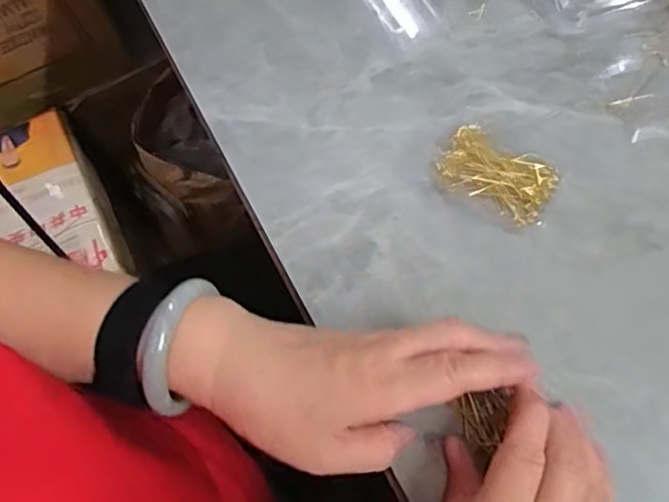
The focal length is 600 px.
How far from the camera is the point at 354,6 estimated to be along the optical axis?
43.5 centimetres

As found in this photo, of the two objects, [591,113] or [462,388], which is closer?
[462,388]

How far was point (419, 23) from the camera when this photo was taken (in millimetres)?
424

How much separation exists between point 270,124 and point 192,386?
0.19 m

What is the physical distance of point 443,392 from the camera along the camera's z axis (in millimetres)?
281

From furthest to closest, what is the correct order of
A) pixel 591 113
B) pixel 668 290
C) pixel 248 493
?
pixel 248 493
pixel 591 113
pixel 668 290

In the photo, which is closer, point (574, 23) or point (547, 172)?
point (547, 172)

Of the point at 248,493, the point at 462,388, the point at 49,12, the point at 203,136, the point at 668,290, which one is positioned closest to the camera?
the point at 462,388

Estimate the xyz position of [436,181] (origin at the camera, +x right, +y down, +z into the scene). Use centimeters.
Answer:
(6.5, -4.5, 37.7)

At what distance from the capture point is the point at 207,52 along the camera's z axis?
0.43 meters

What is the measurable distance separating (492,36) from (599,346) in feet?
0.73

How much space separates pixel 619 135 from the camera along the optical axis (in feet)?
1.25

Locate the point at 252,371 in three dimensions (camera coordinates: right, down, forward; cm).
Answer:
(-3.8, 5.4, 29.0)

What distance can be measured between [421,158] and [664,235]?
15.4 cm

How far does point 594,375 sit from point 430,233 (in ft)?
0.40

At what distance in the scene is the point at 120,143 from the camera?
0.91 m

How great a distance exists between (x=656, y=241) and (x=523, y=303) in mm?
94

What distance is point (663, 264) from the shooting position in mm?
353

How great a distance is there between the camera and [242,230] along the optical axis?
83.3 centimetres

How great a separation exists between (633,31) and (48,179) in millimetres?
636

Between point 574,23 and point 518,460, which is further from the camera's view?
point 574,23

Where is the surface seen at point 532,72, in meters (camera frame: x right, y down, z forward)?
(0.138, -0.124, 0.402)

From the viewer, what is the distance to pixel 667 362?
33.8 cm
